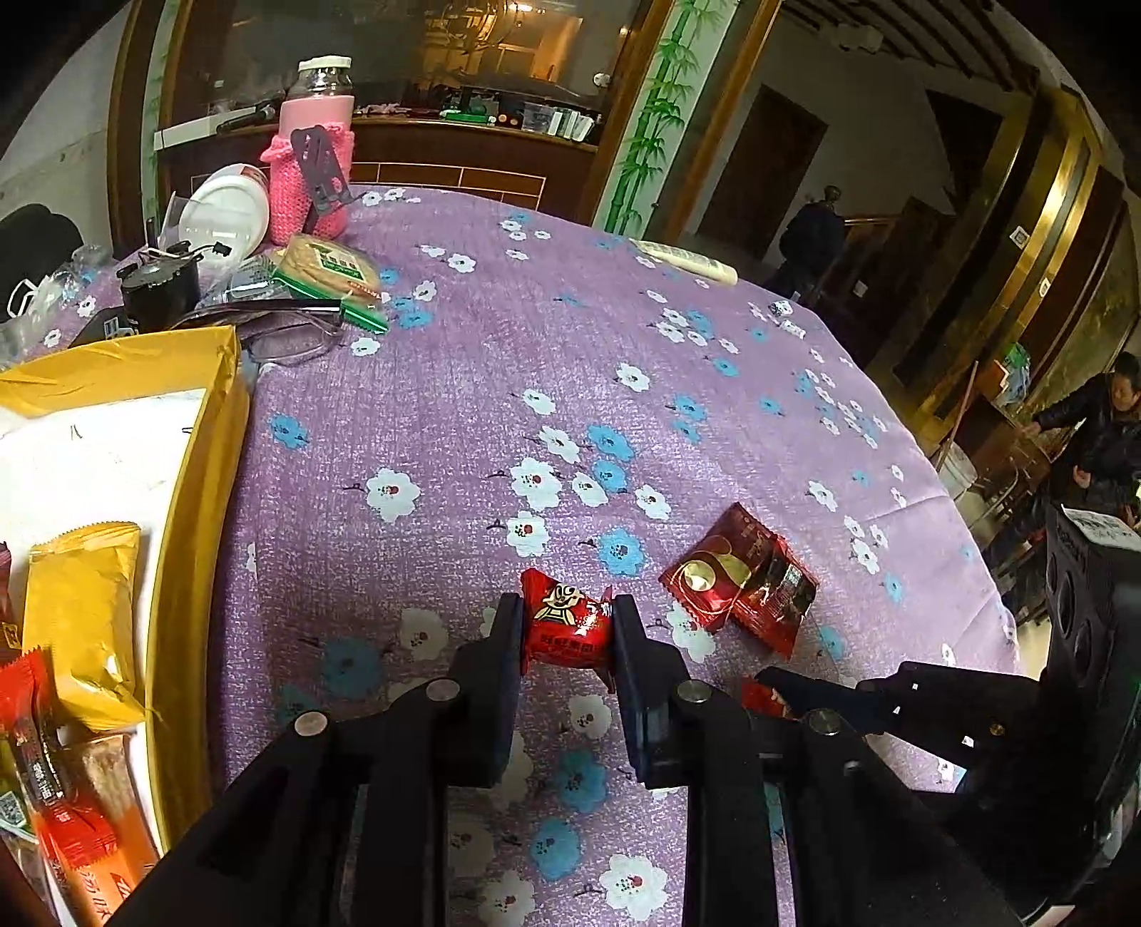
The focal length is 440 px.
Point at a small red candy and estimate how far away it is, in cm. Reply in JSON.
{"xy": [566, 625], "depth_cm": 10.7}
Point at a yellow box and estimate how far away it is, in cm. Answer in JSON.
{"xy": [200, 499], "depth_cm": 10.9}
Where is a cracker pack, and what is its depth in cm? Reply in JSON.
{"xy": [329, 267], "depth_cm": 21.9}
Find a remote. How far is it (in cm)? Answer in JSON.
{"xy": [319, 167], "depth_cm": 22.5}
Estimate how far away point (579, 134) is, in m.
0.77
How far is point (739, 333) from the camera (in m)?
0.39
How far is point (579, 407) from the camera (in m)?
0.24
